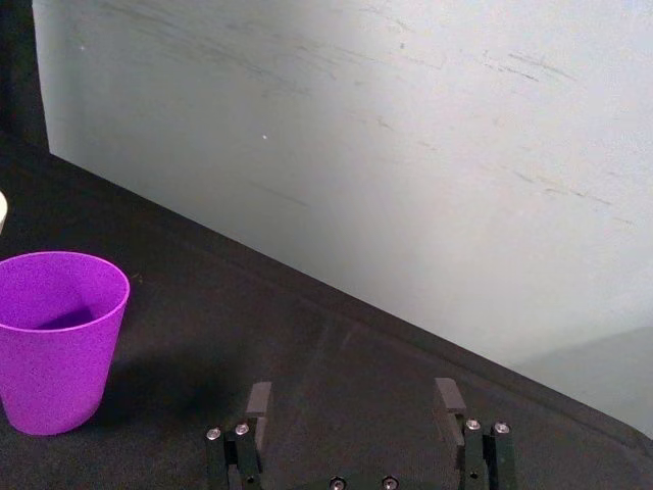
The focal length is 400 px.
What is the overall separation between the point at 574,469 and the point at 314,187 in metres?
0.54

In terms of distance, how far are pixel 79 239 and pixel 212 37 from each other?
0.47 m

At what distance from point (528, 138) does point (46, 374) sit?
0.63 meters

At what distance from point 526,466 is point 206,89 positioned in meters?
0.72

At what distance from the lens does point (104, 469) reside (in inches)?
9.62

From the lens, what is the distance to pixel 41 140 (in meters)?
0.77

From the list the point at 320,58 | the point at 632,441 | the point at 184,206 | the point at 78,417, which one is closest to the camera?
the point at 78,417

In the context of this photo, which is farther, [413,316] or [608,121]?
[413,316]

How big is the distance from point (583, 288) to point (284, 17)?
647mm

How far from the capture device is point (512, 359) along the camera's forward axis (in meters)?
0.73

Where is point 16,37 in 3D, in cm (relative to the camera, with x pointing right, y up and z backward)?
(-53.2, 35.9, -68.7)

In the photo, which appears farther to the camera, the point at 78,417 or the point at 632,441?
the point at 632,441

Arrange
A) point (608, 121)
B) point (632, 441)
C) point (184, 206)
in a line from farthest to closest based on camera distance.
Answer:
point (184, 206) > point (608, 121) > point (632, 441)

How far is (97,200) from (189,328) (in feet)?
0.66

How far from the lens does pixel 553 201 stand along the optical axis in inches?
23.99

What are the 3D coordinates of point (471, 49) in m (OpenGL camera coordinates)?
(0.210, 0.282, -0.573)

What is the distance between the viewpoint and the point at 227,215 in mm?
802

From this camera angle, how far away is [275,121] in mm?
701

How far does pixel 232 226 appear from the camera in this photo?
0.81 metres

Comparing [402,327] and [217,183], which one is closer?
[402,327]

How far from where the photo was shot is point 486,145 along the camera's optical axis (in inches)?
24.06

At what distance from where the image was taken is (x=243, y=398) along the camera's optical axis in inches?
11.96

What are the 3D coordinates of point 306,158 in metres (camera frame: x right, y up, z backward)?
(-0.033, 0.153, -0.708)
